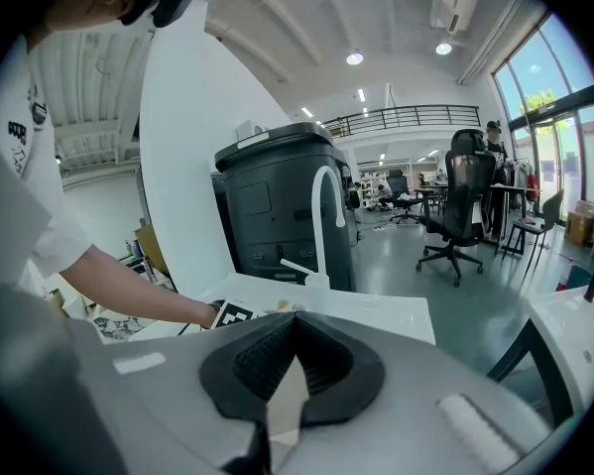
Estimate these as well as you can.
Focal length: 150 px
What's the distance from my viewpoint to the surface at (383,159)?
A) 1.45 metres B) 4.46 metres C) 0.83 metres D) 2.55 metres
B

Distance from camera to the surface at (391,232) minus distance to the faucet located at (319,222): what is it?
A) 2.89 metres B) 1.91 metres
B

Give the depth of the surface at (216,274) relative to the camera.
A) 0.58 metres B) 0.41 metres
A

